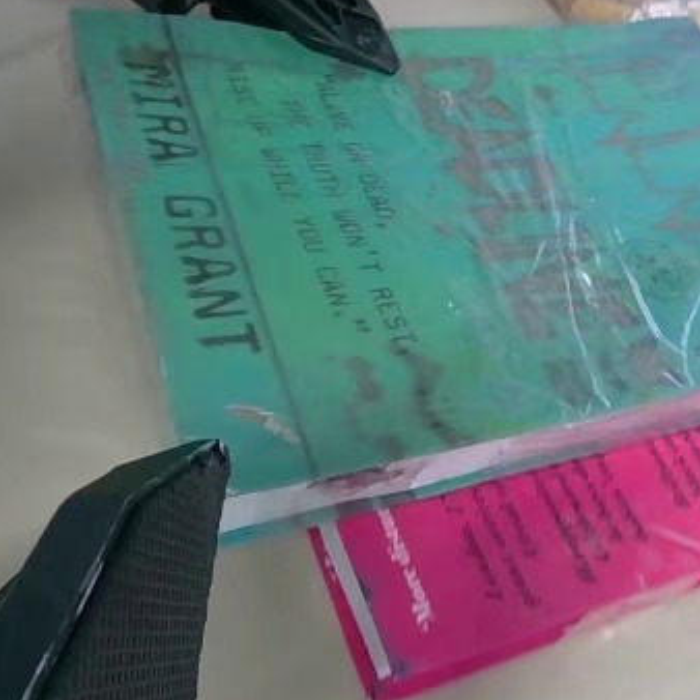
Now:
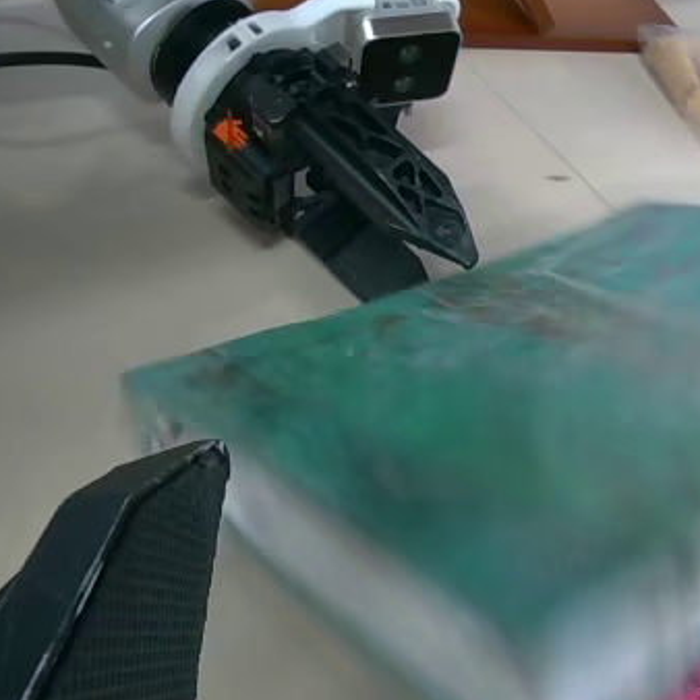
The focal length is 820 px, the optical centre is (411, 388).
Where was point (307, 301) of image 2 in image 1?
hidden
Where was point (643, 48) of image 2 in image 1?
out of view
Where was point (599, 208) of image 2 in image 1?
hidden
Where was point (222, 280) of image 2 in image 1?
[70, 221]
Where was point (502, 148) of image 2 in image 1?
hidden
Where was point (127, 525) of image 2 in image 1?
on the gripper
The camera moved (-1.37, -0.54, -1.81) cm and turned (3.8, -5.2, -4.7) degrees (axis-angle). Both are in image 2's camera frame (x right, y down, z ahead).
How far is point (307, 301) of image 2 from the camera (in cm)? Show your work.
Same point in image 1: hidden, so can't triangulate
Depth ≈ 29.4 cm
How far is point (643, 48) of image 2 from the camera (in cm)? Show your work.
Same point in image 1: out of view, so can't triangulate
Depth ≈ 48.3 cm
